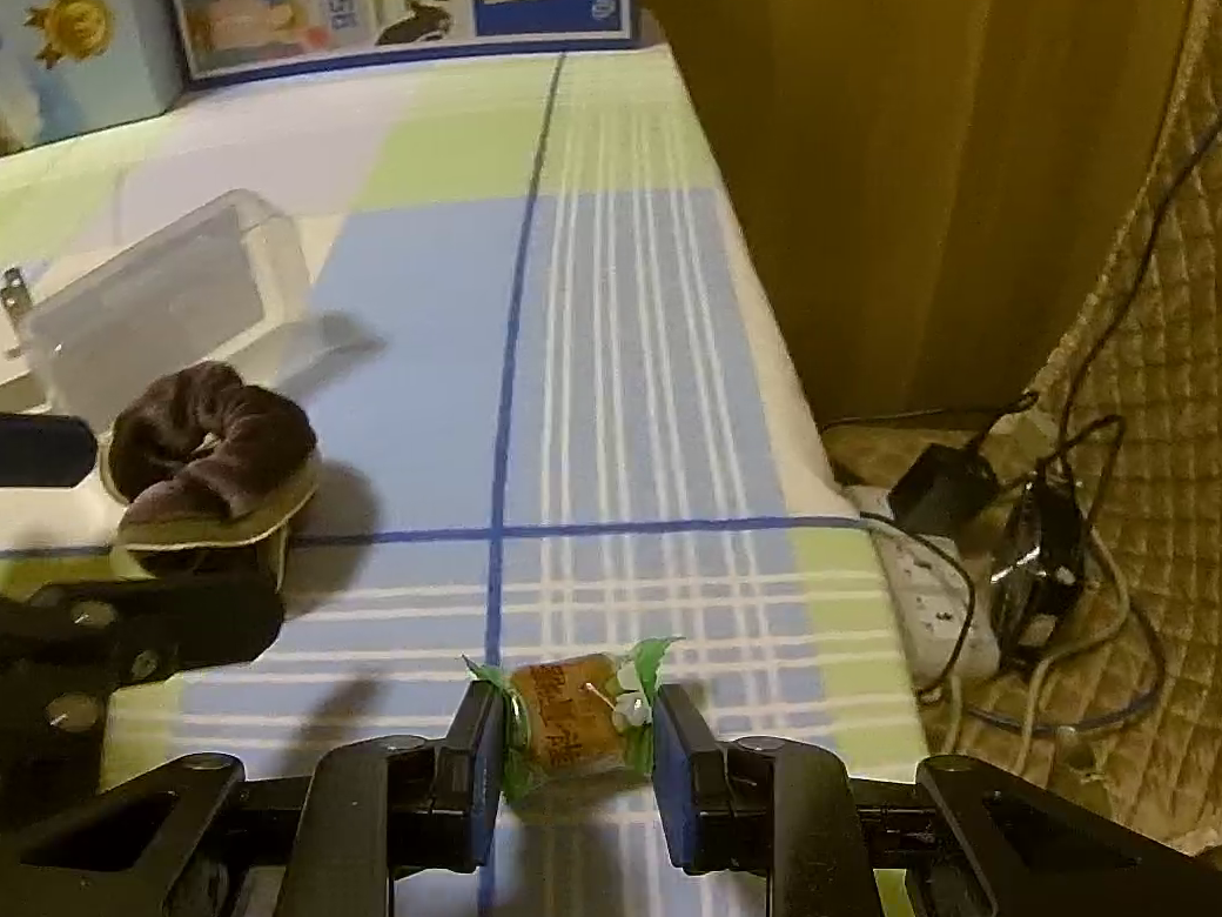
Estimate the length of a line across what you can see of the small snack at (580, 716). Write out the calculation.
True size ~ 1.9 cm
Edges: (572, 658), (588, 773)
Apparent size = sqrt((588 - 572)**2 + (773 - 658)**2) = 116 px
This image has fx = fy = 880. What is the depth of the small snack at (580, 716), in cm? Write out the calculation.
Distance = focal length * true size / apparent size = 880 * 1.9 / 116 = 14.4 cm
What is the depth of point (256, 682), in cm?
19.5
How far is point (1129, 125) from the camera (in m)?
0.604
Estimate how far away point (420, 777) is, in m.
0.098
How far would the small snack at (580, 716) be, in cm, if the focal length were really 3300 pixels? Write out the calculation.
Distance = focal length * true size / apparent size = 3300 * 1.9 / 116 = 54.1 cm
